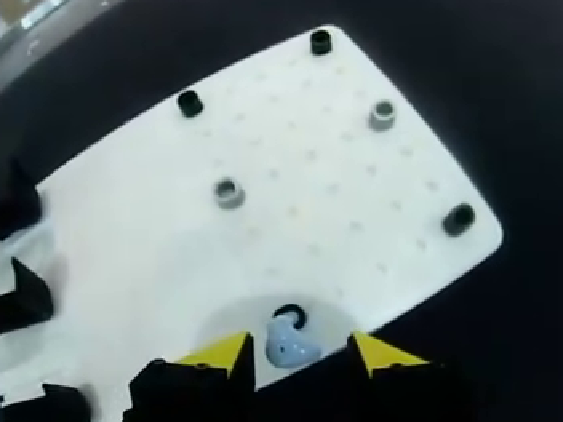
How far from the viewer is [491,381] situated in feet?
0.360

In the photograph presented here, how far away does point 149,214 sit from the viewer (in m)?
0.157

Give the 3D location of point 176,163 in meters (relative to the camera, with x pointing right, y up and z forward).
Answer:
(-0.053, 0.024, 0.165)

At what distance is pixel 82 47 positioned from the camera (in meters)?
0.241

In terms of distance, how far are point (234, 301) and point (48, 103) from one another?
9.01 inches

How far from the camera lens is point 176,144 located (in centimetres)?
17.0

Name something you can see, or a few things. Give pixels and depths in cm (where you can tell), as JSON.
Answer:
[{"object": "white board", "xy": [351, 184], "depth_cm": 14.6}, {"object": "black ring holder", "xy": [288, 315]}, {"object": "small light-blue earbud", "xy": [290, 347], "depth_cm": 9.5}]

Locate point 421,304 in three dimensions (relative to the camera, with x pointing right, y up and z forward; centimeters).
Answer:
(5.7, -3.9, 12.7)

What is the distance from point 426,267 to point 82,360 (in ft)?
0.551

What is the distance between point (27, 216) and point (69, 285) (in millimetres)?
52

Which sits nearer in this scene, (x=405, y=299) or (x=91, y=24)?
(x=405, y=299)

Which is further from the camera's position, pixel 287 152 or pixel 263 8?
pixel 263 8

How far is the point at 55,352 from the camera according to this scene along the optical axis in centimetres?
13.9

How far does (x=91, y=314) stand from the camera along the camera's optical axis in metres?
0.144

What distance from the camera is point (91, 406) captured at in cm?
12.7

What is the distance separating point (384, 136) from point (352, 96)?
1.13 inches

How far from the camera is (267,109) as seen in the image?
0.552ft

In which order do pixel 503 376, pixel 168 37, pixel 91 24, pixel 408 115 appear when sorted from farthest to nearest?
1. pixel 91 24
2. pixel 168 37
3. pixel 408 115
4. pixel 503 376
